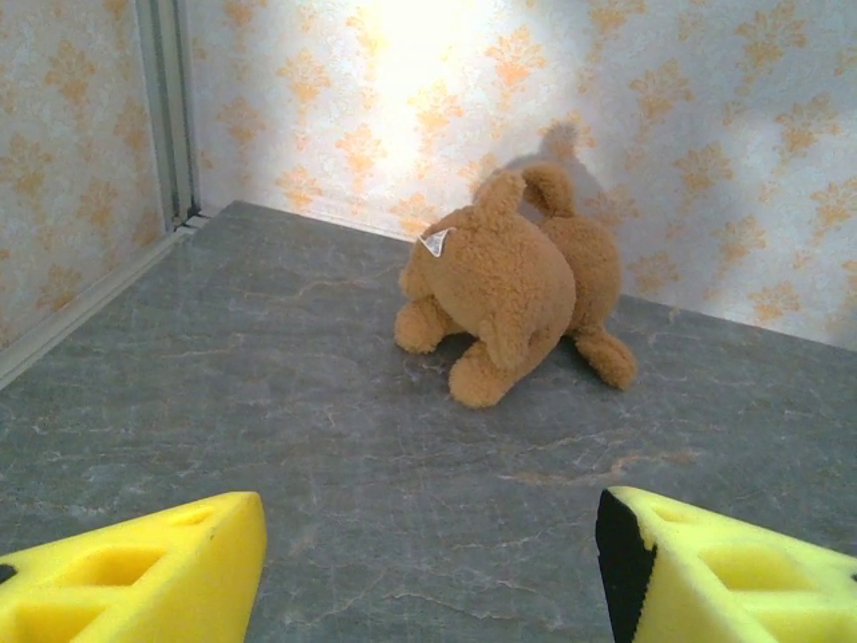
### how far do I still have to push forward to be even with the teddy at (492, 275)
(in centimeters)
28.8 cm

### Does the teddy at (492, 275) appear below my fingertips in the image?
no

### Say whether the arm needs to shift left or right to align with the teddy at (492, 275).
right

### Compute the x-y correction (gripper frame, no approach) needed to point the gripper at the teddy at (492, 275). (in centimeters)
4.5 cm right, 6.3 cm down

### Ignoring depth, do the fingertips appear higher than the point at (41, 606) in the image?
yes

